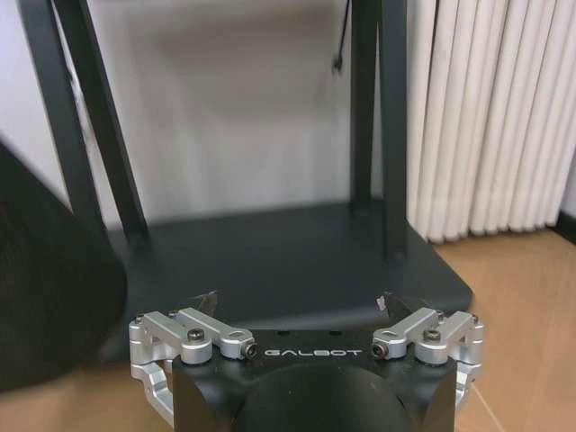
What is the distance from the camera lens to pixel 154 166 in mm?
881

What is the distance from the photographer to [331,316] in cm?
54.9

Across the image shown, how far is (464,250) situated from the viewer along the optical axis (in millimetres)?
828

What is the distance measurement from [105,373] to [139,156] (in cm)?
50.6

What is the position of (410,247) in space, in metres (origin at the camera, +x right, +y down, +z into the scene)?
(0.253, 0.058, 0.699)

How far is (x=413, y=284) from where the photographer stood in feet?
1.960

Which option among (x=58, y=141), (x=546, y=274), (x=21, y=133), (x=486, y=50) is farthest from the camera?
(x=21, y=133)

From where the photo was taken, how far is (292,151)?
0.886 meters

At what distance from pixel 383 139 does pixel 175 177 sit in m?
0.537

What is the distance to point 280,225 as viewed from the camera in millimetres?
824

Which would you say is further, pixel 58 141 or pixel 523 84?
pixel 523 84

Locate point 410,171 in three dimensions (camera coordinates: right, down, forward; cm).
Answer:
(28.1, -10.2, 77.7)

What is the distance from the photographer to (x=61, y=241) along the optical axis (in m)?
0.258

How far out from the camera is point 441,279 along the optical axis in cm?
60.4

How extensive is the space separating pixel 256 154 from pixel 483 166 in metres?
0.522

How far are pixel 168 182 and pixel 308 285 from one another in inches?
19.14

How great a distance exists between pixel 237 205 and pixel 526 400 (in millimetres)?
706

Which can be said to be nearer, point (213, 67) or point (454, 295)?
point (454, 295)

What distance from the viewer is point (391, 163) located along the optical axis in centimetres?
60.6

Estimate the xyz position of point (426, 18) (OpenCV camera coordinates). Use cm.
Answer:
(26.9, -37.5, 65.8)

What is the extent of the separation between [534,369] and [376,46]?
622 mm

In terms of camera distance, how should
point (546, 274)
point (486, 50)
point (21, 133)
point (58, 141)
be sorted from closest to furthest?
point (58, 141), point (486, 50), point (546, 274), point (21, 133)
